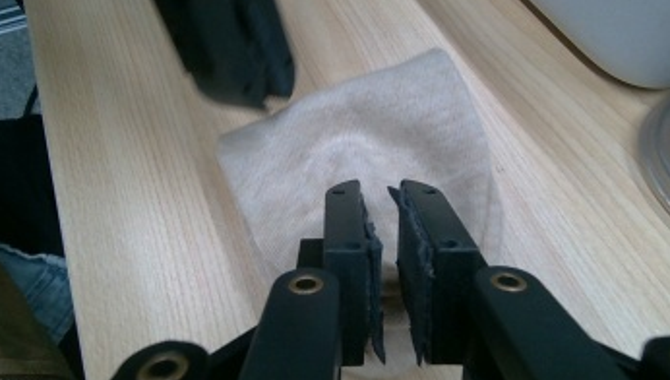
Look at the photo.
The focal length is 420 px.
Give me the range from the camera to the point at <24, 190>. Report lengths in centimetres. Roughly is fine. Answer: Roughly 25cm
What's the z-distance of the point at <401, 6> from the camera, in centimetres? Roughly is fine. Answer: Roughly 20cm
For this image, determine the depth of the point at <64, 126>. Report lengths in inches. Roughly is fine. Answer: Roughly 7in
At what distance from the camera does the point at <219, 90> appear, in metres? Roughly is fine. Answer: Roughly 0.13m
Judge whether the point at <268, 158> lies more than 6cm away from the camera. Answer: Yep
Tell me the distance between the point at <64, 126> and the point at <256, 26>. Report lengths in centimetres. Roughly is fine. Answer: Roughly 11cm
